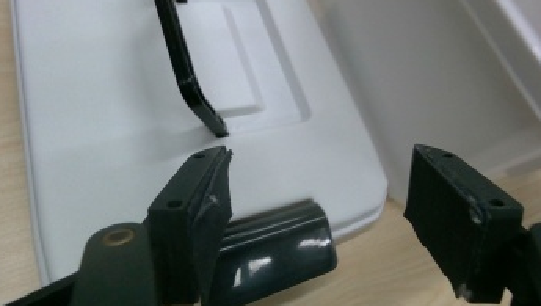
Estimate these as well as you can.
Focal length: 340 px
The depth of the spot at (270,74) exceeds that of the spot at (284,181) by 2.9 cm.
The distance between the camera and the spot at (234,10) comes out to 22.0 cm.
In this image, the depth of the spot at (331,212) is roughly 17.6 cm.
The distance from the camera to the spot at (192,303) is 7.2 cm.
Along the camera's viewing axis, the spot at (377,116) is 20.4 cm out.
The spot at (518,51) sits 11.3 cm from the camera.
Measured in 3D, the distance from the spot at (518,51) to the spot at (331,212) is 10.7 cm.
